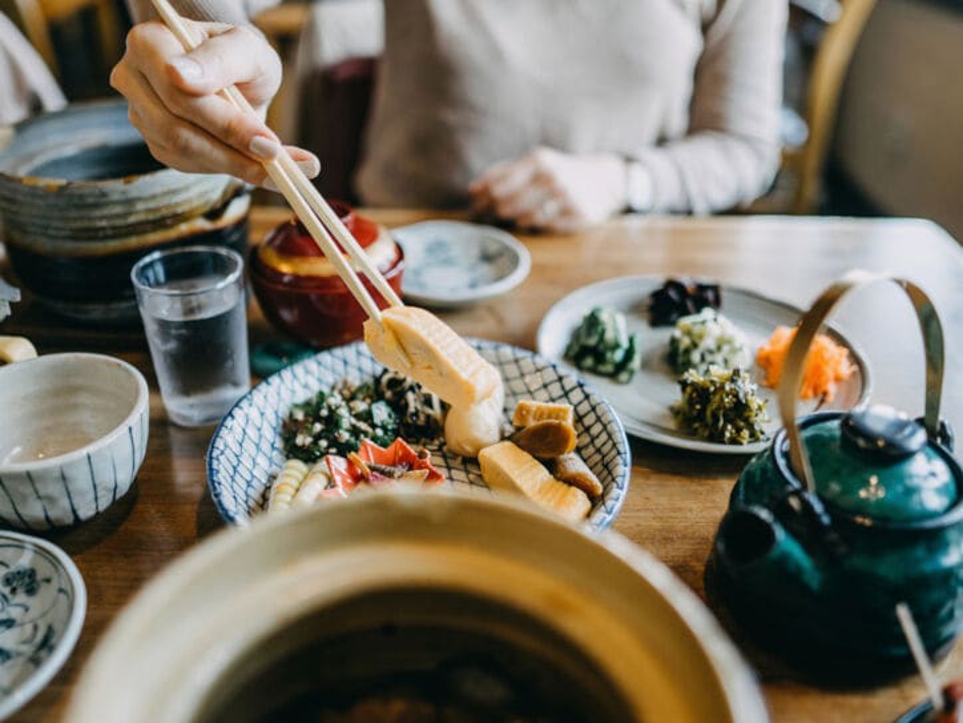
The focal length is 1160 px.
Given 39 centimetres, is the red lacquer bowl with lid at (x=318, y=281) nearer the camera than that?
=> No.
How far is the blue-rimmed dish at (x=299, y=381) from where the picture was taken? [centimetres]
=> 69.3 centimetres.
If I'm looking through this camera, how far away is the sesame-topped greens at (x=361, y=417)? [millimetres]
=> 675 millimetres.
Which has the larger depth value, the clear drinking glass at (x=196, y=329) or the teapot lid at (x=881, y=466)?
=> The clear drinking glass.
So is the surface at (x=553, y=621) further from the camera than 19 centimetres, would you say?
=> Yes.
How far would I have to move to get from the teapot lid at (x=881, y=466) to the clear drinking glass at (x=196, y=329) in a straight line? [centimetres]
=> 38.8 centimetres.
